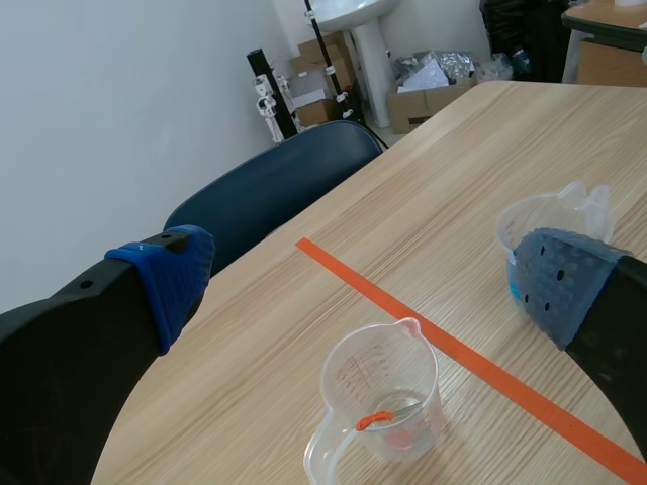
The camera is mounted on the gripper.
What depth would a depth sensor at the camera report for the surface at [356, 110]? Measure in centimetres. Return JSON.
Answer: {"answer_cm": 234.3}
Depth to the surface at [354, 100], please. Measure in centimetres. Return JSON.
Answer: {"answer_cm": 237.5}
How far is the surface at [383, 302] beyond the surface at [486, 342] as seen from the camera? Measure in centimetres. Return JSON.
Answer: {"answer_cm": 8.2}
